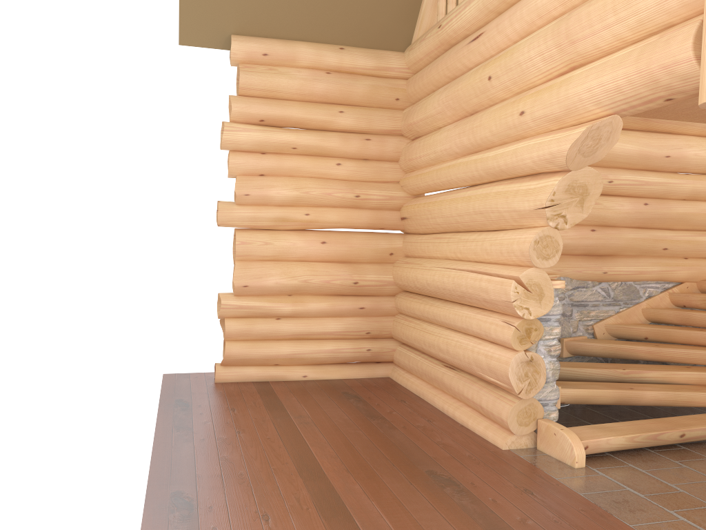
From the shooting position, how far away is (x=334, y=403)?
690 cm

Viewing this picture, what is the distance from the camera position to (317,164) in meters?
7.96

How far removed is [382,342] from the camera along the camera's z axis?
8346 millimetres

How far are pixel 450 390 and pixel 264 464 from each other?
2.44 meters

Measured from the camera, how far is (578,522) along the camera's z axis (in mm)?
4009

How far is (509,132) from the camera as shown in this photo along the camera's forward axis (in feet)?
18.2

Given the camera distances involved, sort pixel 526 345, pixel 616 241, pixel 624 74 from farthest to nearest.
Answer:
pixel 616 241 → pixel 526 345 → pixel 624 74

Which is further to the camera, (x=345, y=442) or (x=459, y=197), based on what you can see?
(x=459, y=197)

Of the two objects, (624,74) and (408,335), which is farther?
(408,335)

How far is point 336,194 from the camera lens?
800 centimetres

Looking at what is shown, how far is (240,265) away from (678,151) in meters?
5.45

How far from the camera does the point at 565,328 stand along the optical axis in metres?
6.97

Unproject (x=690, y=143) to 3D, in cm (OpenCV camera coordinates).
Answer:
(399, -143, 722)

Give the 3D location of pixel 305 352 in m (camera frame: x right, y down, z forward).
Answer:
(-0.62, 1.14, 8.01)

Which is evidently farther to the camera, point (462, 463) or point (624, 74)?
point (462, 463)

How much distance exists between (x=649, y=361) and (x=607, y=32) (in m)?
4.58

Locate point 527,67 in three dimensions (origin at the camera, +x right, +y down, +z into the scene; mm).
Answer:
(1493, -1695, 5245)

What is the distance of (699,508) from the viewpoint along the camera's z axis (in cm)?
427

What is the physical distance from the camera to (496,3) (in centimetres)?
593

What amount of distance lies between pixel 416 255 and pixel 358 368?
1729mm

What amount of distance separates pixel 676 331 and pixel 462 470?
342cm

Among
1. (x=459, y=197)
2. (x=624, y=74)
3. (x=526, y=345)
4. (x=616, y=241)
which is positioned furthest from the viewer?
(x=616, y=241)

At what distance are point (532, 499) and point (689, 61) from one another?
3.04 meters
